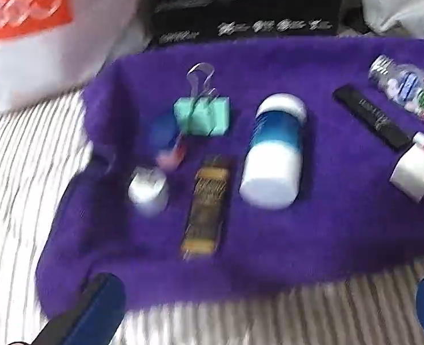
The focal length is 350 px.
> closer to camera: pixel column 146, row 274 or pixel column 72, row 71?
Pixel column 146, row 274
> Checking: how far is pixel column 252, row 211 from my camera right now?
23.4 cm
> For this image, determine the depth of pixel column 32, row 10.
24.7 cm
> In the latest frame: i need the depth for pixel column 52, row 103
34.8 cm
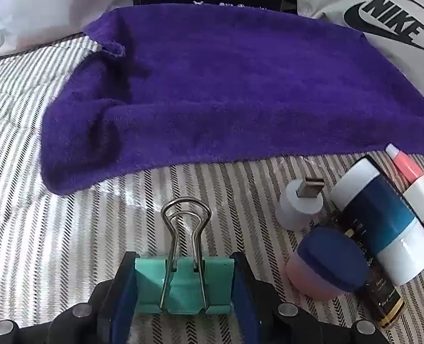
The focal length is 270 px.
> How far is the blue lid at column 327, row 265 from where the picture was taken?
10.3 cm
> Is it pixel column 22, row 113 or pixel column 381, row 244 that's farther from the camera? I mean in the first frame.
Pixel column 22, row 113
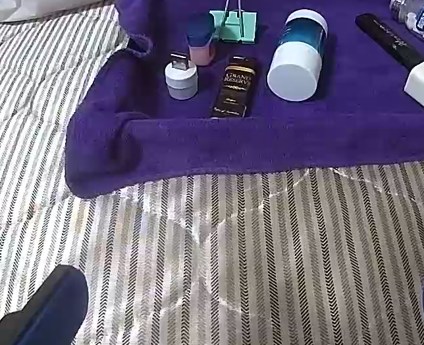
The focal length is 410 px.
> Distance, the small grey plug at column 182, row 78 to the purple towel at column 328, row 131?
11.1 cm
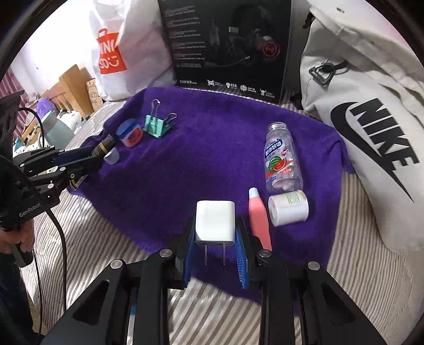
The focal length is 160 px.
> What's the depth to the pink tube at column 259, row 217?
14.3 cm
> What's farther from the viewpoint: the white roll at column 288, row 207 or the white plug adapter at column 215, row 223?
The white roll
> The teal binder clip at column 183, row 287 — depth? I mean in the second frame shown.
10.2 cm
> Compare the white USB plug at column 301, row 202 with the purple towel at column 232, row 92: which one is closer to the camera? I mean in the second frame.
The white USB plug
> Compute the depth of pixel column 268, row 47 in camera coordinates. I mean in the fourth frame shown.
16.4 cm
